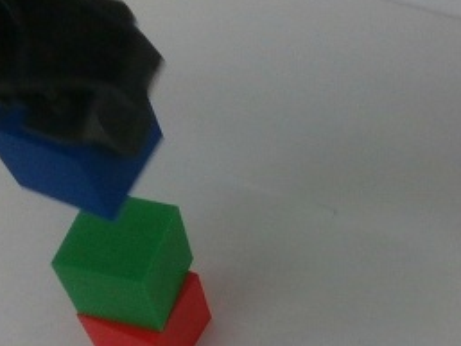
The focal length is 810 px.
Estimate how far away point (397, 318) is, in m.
0.49
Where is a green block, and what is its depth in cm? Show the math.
Pixel: (121, 264)
Endpoints: (62, 244), (186, 273)
Apparent span = √((186 − 62)² + (273 − 244)²) = 127 px
Actual span ≈ 6.8 cm
Distance = focal length × actual span ÷ apparent span = 810 × 6.8 ÷ 127 = 43.4 cm
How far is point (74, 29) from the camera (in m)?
0.27
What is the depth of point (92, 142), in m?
0.29
